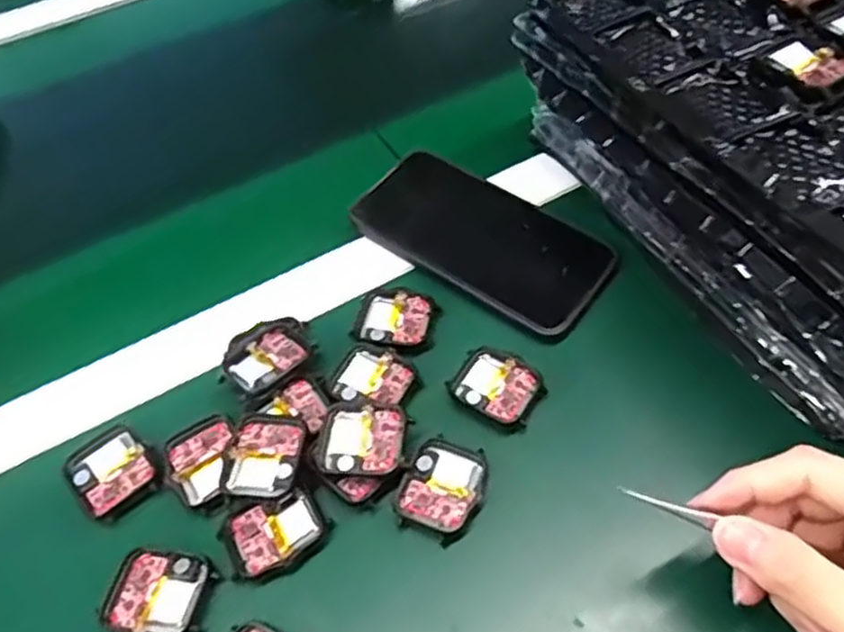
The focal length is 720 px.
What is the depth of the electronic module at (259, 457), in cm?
36.0
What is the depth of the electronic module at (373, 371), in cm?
38.8
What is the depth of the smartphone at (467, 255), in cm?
44.1
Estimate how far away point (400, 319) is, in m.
0.41
